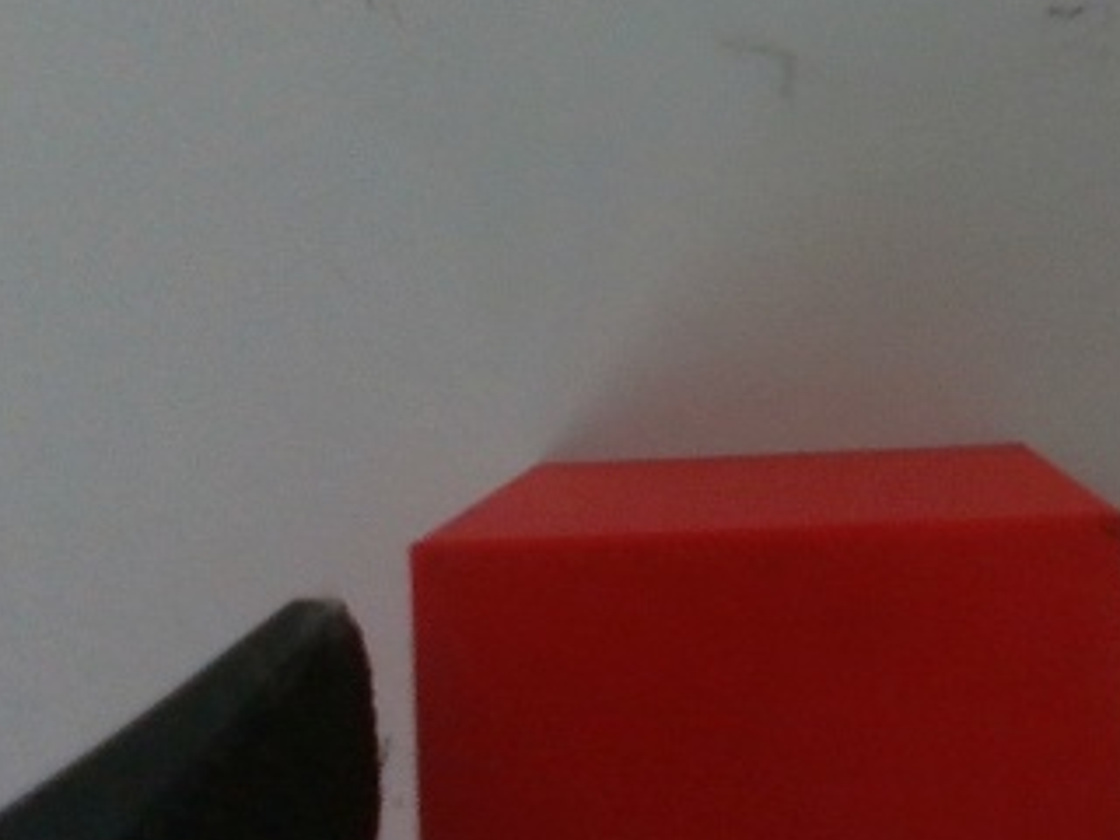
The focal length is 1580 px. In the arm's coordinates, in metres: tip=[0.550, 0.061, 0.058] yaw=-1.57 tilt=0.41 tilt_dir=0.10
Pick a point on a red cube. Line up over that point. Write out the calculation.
Red cube: at (778, 680)
Going straight down, the gripper lands at: (859, 715)
Gap right in the picture ≈ -0.006 m
Gap up in the picture ≈ 0.003 m
Picture right, in the arm's axes = (cos(yaw), sin(yaw)) = (cos(-1.57), sin(-1.57)) = (0.001, -1.000)
Picture up, in the arm's axes = (-sin(yaw), cos(yaw)) = (1.000, 0.001)
Move = gap right × picture right + gap up × picture up = -0.006 × (0.001, -1.000) + 0.003 × (1.000, 0.001) = (0.003, 0.006) m
Goal = tip + move = (0.550, 0.061) + (0.003, 0.006) = (0.553, 0.067) m
Length of the move = √(0.003² + 0.006²) = 0.007 m
Lined up already (within 0.02 m)? 0.007 < 0.02, so yes
